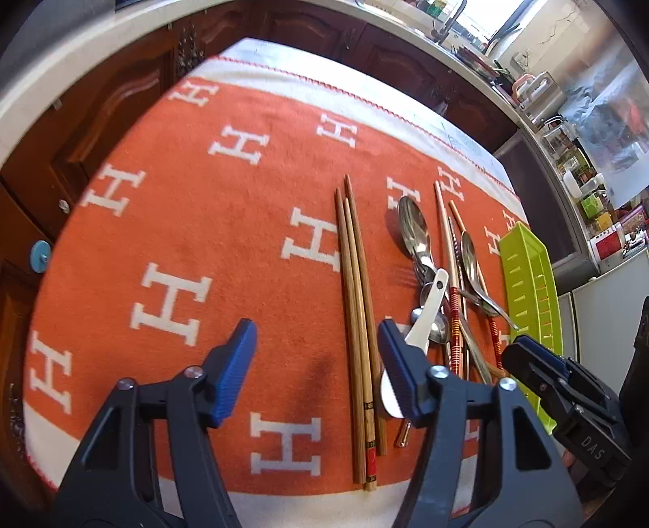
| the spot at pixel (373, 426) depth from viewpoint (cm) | 14.0 |
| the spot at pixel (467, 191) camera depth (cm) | 31.7 |
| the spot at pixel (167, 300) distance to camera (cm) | 13.5 |
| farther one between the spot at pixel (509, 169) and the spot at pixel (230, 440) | spot at pixel (509, 169) |
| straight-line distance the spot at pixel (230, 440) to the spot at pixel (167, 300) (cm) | 9.5 |
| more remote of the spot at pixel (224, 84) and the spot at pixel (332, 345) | spot at pixel (224, 84) |
